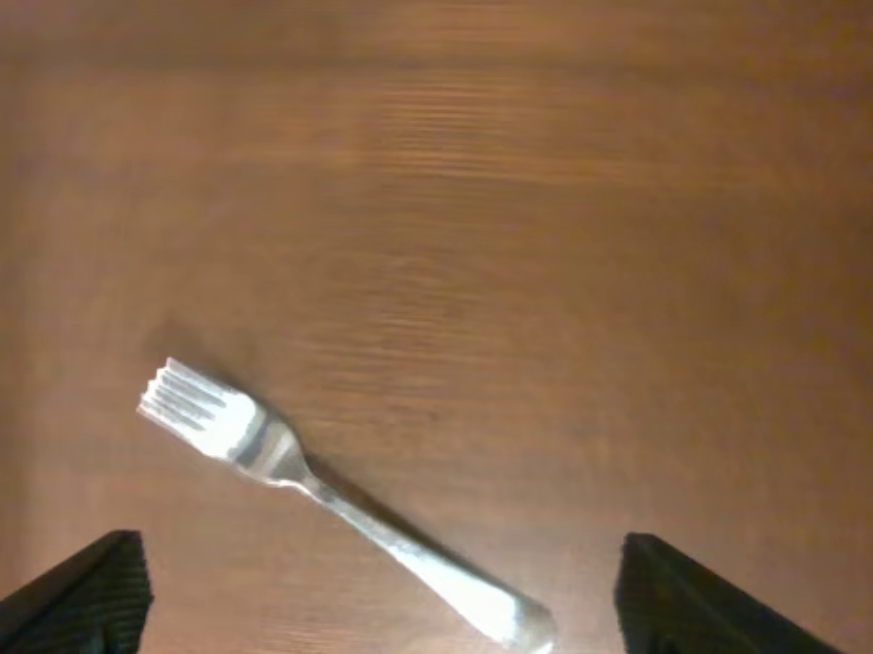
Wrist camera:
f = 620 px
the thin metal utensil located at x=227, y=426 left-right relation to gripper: Left
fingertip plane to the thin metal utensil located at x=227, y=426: 14.1 centimetres
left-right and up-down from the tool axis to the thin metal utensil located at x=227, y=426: 6.2 centimetres left, then 6.6 centimetres down
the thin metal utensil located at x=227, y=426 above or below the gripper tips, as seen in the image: Above
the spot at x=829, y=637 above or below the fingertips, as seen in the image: Below
